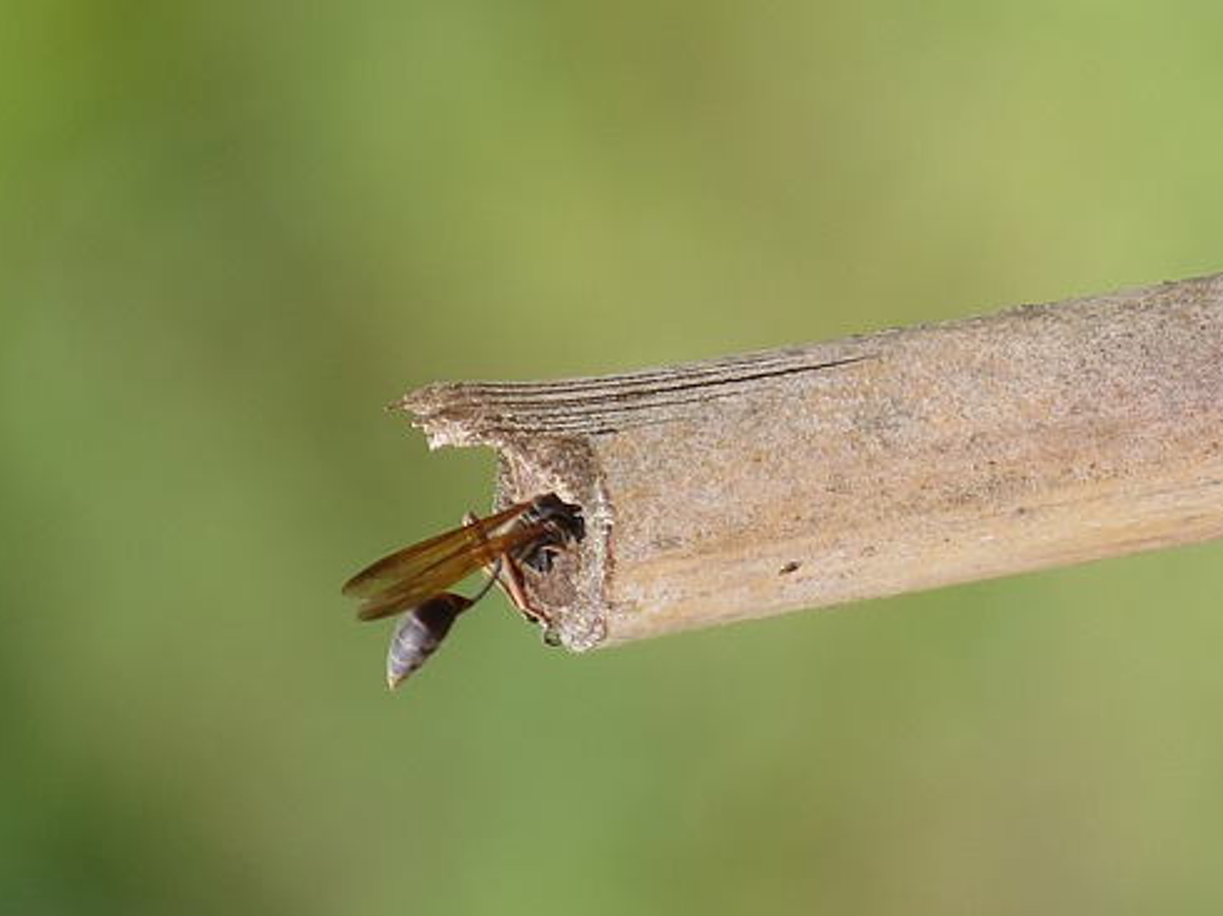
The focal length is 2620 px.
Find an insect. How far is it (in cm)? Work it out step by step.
Location: (455, 562)
Edge pixels: (358, 617), (577, 507)
Size in pixels = √((577 − 358)² + (617 − 507)²) = 245 px
Real size ≈ 1.5 cm
Distance = focal length × real size / size in pixels = 2620 × 1.5 / 245 = 16.0 cm
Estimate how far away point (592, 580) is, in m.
0.146
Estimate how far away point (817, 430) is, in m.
0.146
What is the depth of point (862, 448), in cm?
14.5
